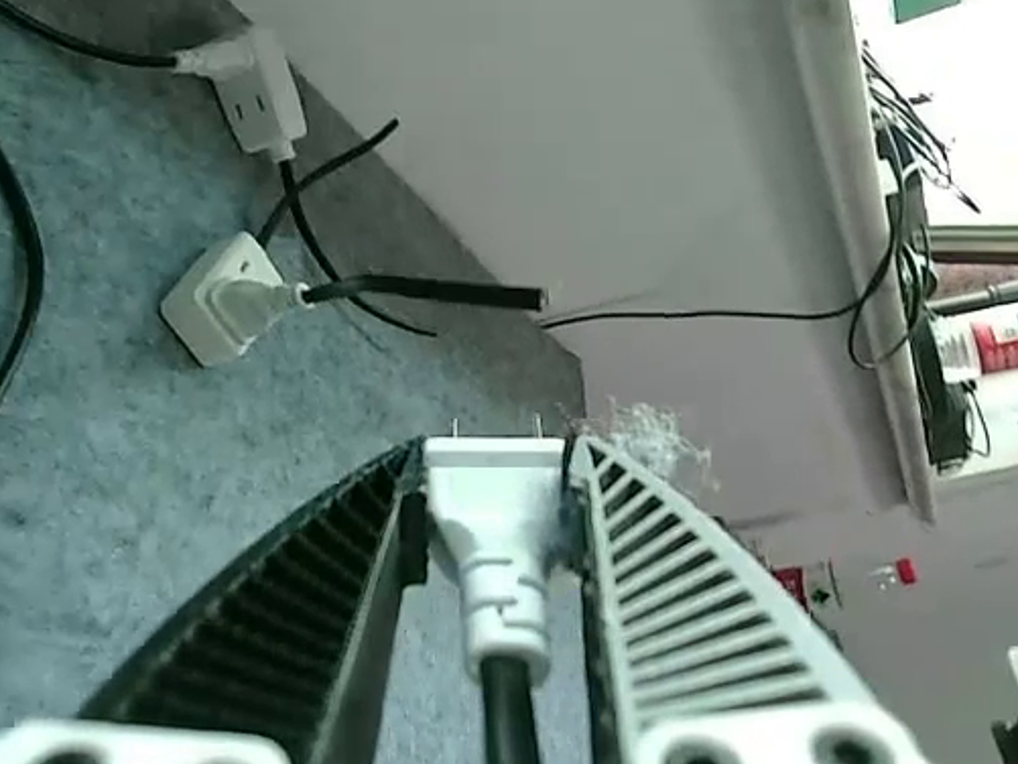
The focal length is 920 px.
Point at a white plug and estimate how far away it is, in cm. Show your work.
Position in the image: (246, 64)
Edges: (223, 114), (286, 62)
Apparent size = √((286 − 223)² + (114 − 62)²) = 82 px
Real size ≈ 3.6 cm
Distance = focal length × real size / apparent size = 920 × 3.6 / 82 = 40.4 cm
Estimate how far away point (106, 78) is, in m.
0.363
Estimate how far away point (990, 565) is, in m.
1.160
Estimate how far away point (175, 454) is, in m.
0.332
